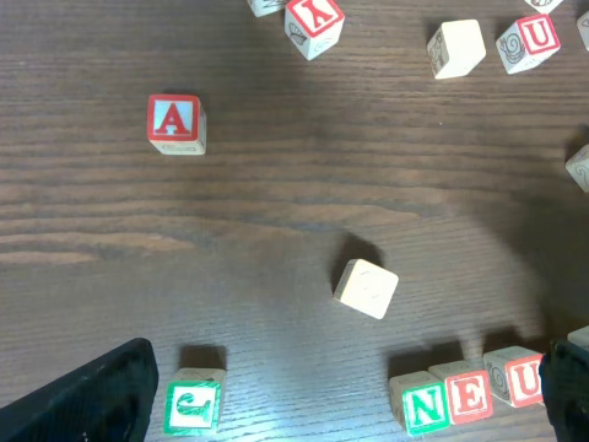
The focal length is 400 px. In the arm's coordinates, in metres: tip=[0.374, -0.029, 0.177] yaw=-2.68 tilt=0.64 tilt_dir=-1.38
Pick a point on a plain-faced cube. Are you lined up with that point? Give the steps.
Plain-faced cube: pixel (455, 47)
Going straight down, the gripper lands at: (291, 310)
Gap right in the picture ≈ 0.111 m
Gap up in the picture ≈ 0.187 m
Picture right, in the arm's axes = (cos(yaw), sin(yaw)) = (cos(-2.68), sin(-2.68)) = (-0.895, -0.445)
Picture up, in the arm's axes = (-sin(yaw), cos(yaw)) = (0.445, -0.895)
Move = gap right * picture right + gap up * picture up = 0.111 * (-0.895, -0.445) + 0.187 * (0.445, -0.895) = (-0.016, -0.217) m
Target = tip + move = (0.374, -0.029) + (-0.016, -0.217) = (0.358, -0.246) m
Length of the move = sqrt((-0.016)^2 + (-0.217)^2) = 0.218 m
Lined up (within 0.02 m)? 0.218 >= 0.02, so no
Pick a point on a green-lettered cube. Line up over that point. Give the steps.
Green-lettered cube: pixel (417, 391)
Going straight down, the gripper lands at: (291, 310)
Gap right in the picture ≈ 0.080 m
Gap up in the picture ≈ -0.050 m
Picture right, in the arm's axes = (cos(yaw), sin(yaw)) = (cos(-2.68), sin(-2.68)) = (-0.895, -0.445)
Picture up, in the arm's axes = (-sin(yaw), cos(yaw)) = (0.445, -0.895)
Move = gap right * picture right + gap up * picture up = 0.080 * (-0.895, -0.445) + (-0.050) * (0.445, -0.895) = (-0.094, 0.009) m
Target = tip + move = (0.374, -0.029) + (-0.094, 0.009) = (0.280, -0.020) m
Length of the move = sqrt((-0.094)^2 + 0.009^2) = 0.094 m
Lined up before moving (within 0.02 m)? 0.094 >= 0.02, so no
